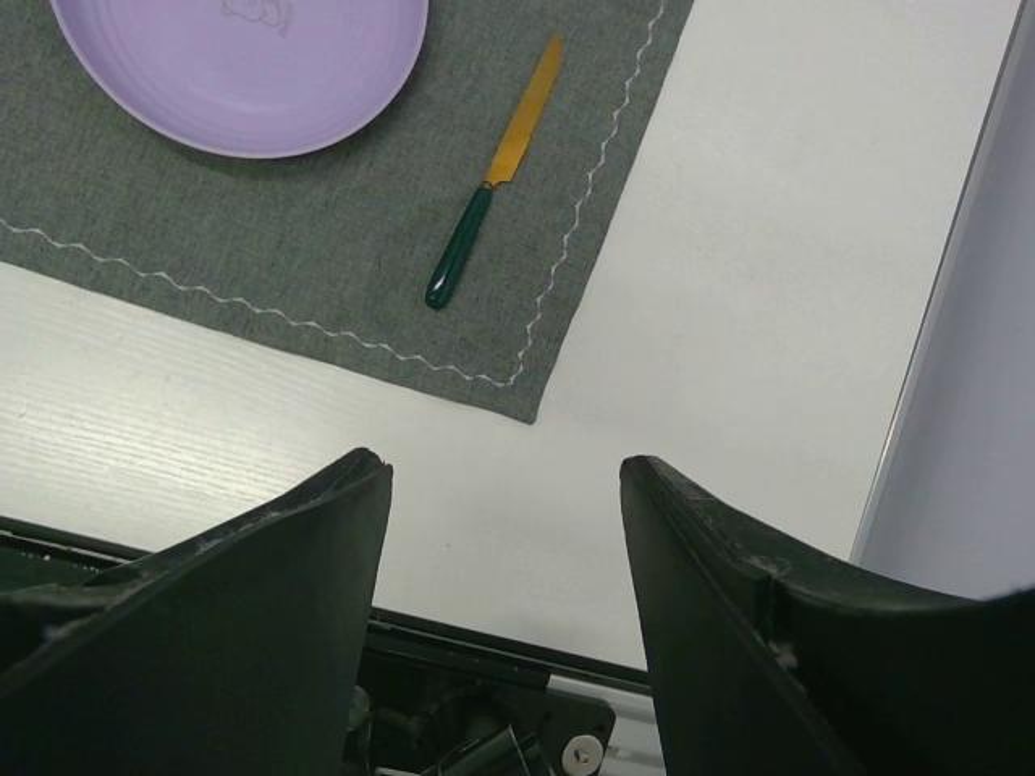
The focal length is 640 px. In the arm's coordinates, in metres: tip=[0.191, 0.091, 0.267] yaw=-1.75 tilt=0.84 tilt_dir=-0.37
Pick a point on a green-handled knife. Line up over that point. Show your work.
Green-handled knife: pixel (511, 149)
Spot straight below the gripper: (424, 391)
Error right in the picture: about 0.056 m
Error up in the picture: about 0.155 m
Picture right, in the arm's axes = (cos(yaw), sin(yaw)) = (cos(-1.75), sin(-1.75)) = (-0.178, -0.984)
Picture up, in the arm's axes = (-sin(yaw), cos(yaw)) = (0.984, -0.178)
Move = error right * picture right + error up * picture up = 0.056 * (-0.178, -0.984) + 0.155 * (0.984, -0.178) = (0.143, -0.083) m
Target = tip + move = (0.191, 0.091) + (0.143, -0.083) = (0.334, 0.008) m
Distance to move = sqrt(0.143^2 + (-0.083)^2) = 0.165 m
Already lined up (within 0.02 m)? 0.165 >= 0.02, so no
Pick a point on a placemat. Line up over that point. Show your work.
Placemat: pixel (308, 254)
Spot straight below the gripper: (424, 391)
Error right in the picture: about -0.070 m
Error up in the picture: about 0.083 m
Picture right, in the arm's axes = (cos(yaw), sin(yaw)) = (cos(-1.75), sin(-1.75)) = (-0.178, -0.984)
Picture up, in the arm's axes = (-sin(yaw), cos(yaw)) = (0.984, -0.178)
Move = error right * picture right + error up * picture up = -0.070 * (-0.178, -0.984) + 0.083 * (0.984, -0.178) = (0.094, 0.054) m
Target = tip + move = (0.191, 0.091) + (0.094, 0.054) = (0.285, 0.145) m
Distance to move = sqrt(0.094^2 + 0.054^2) = 0.108 m
Already lined up (within 0.02 m)? 0.108 >= 0.02, so no
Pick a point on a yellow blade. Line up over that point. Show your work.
Yellow blade: pixel (526, 117)
Spot straight below the gripper: (424, 391)
Error right in the picture: about 0.066 m
Error up in the picture: about 0.177 m
Picture right, in the arm's axes = (cos(yaw), sin(yaw)) = (cos(-1.75), sin(-1.75)) = (-0.178, -0.984)
Picture up, in the arm's axes = (-sin(yaw), cos(yaw)) = (0.984, -0.178)
Move = error right * picture right + error up * picture up = 0.066 * (-0.178, -0.984) + 0.177 * (0.984, -0.178) = (0.162, -0.096) m
Target = tip + move = (0.191, 0.091) + (0.162, -0.096) = (0.353, -0.005) m
Distance to move = sqrt(0.162^2 + (-0.096)^2) = 0.188 m
Already lined up (within 0.02 m)? 0.188 >= 0.02, so no
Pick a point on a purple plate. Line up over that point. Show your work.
Purple plate: pixel (261, 80)
Spot straight below the gripper: (424, 391)
Error right in the picture: about -0.095 m
Error up in the picture: about 0.184 m
Picture right, in the arm's axes = (cos(yaw), sin(yaw)) = (cos(-1.75), sin(-1.75)) = (-0.178, -0.984)
Picture up, in the arm's axes = (-sin(yaw), cos(yaw)) = (0.984, -0.178)
Move = error right * picture right + error up * picture up = -0.095 * (-0.178, -0.984) + 0.184 * (0.984, -0.178) = (0.198, 0.061) m
Target = tip + move = (0.191, 0.091) + (0.198, 0.061) = (0.389, 0.152) m
Distance to move = sqrt(0.198^2 + 0.061^2) = 0.207 m
Already lined up (within 0.02 m)? 0.207 >= 0.02, so no
